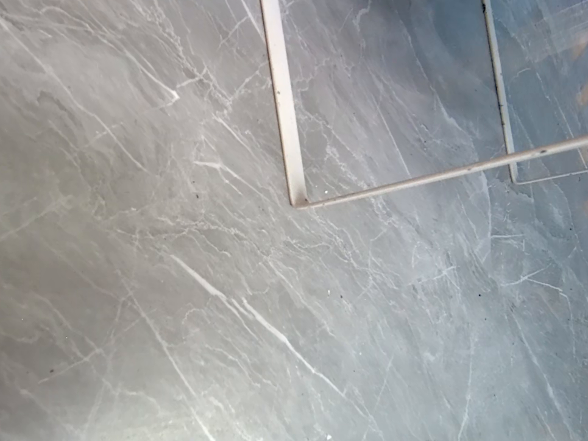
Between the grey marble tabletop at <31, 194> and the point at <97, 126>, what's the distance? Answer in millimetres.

Around 36 millimetres.

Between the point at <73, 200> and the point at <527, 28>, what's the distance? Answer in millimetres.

Around 525 millimetres.

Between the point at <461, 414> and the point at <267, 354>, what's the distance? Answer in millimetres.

Around 187 millimetres.

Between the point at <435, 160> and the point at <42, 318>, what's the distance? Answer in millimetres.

Around 287 millimetres.

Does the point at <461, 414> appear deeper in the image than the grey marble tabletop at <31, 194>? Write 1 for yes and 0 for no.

1

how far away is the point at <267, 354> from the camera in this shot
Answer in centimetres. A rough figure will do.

It's about 20 centimetres away.

